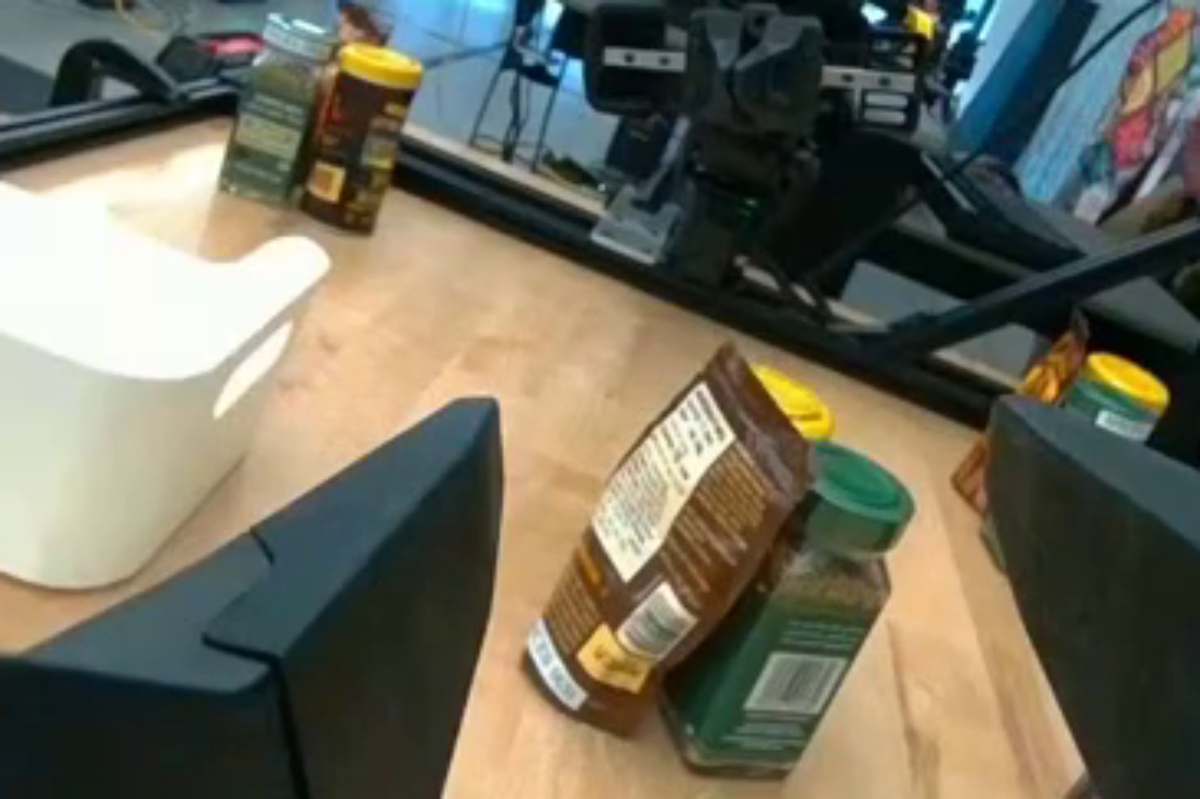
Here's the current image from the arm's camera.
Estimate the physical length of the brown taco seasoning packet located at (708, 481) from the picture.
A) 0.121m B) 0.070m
A)
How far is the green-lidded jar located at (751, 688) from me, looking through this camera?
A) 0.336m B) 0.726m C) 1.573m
A)
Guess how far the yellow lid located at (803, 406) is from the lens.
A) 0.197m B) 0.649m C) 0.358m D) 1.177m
C)
